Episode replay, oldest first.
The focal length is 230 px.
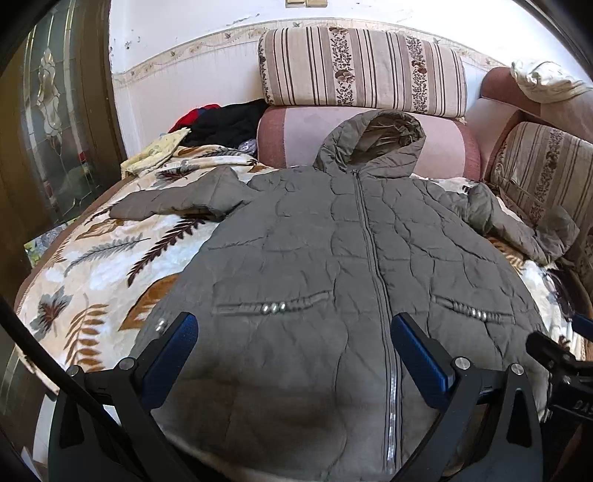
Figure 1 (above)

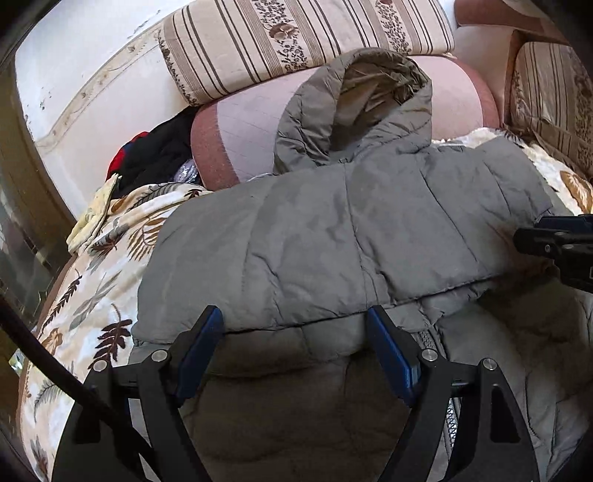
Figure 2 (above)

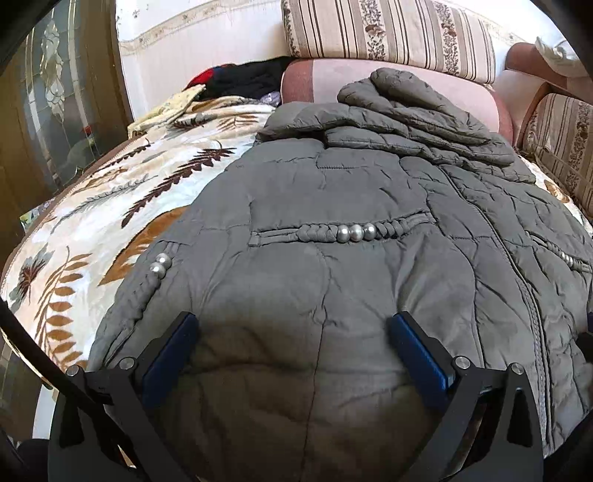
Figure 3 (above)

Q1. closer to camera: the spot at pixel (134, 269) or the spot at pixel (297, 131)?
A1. spot at pixel (134, 269)

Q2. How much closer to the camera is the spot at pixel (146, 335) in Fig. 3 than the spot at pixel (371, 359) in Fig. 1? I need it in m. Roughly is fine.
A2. 0.09

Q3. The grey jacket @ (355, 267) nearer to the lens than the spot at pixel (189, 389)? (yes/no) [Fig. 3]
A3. No.

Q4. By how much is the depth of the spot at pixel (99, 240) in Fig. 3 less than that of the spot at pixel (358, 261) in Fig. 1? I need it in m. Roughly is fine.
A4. 0.11

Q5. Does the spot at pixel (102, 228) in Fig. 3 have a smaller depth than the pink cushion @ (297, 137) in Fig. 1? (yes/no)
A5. Yes.

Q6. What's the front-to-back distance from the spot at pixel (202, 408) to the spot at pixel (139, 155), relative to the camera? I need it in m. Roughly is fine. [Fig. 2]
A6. 0.42

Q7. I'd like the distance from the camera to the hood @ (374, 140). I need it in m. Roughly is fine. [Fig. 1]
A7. 0.56

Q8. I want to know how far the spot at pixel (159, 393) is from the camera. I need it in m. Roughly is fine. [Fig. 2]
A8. 0.05

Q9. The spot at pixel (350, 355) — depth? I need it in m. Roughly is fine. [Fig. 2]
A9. 0.12

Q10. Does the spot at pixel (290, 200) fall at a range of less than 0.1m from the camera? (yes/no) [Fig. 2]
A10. No.

